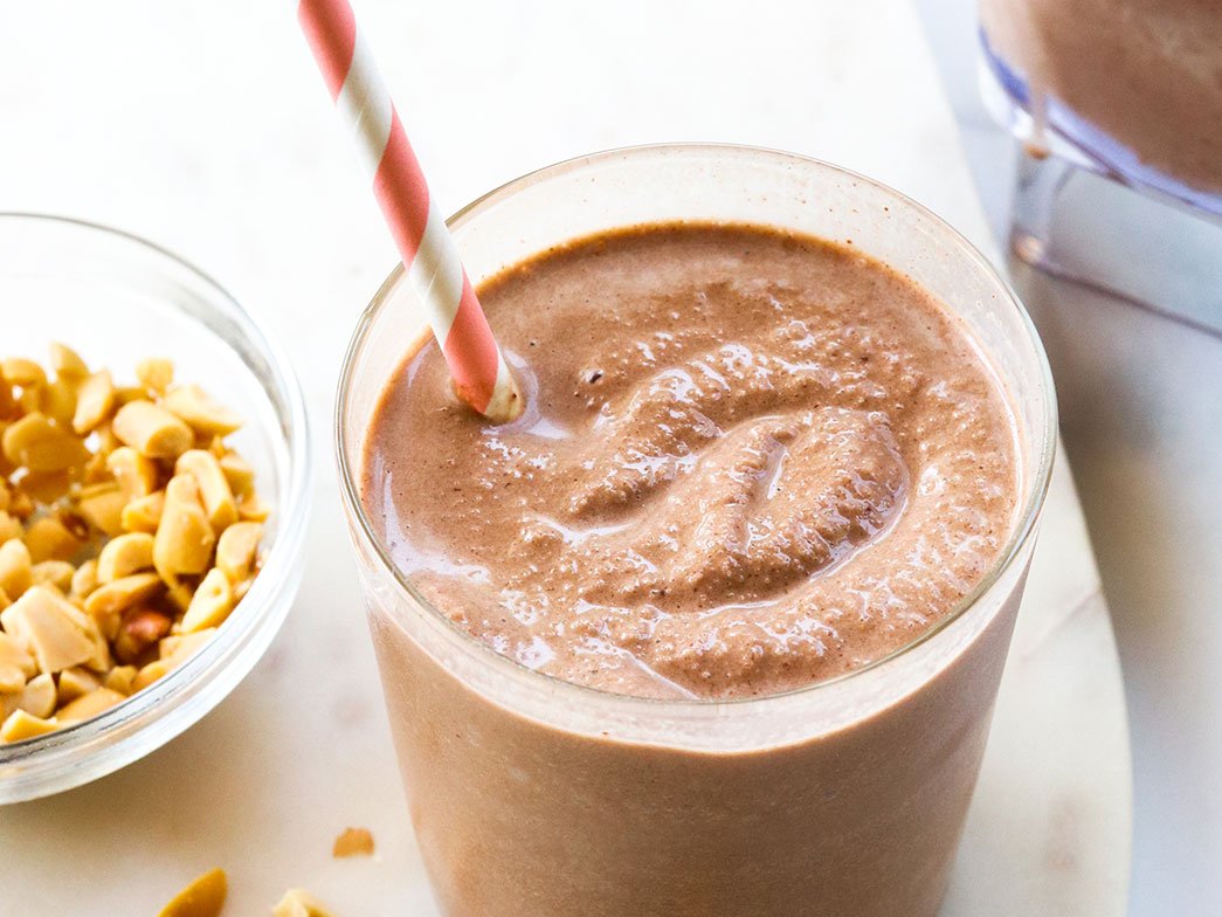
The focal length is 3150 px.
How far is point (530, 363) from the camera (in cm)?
38.4
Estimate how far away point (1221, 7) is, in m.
0.435
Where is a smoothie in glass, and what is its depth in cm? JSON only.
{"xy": [702, 586], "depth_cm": 35.4}
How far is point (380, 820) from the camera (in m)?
0.415
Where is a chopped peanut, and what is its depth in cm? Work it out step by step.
Position in the image: (183, 531)
Edges: (183, 576), (184, 475)
Apparent span = sqrt((184 - 183)^2 + (576 - 475)^2) = 101 px
Real span ≈ 1.4 cm
Distance from the camera = focal length * real span / apparent span = 3150 * 1.4 / 101 = 43.7 cm
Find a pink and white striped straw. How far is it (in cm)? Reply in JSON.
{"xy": [380, 139], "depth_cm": 35.4}
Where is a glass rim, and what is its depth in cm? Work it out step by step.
Position in the image: (702, 704)
Edges: (344, 496), (1055, 413)
Apparent span = sqrt((1055 - 344)^2 + (496 - 413)^2) = 716 px
Real span ≈ 7.8 cm
Distance from the camera = focal length * real span / apparent span = 3150 * 7.8 / 716 = 34.3 cm
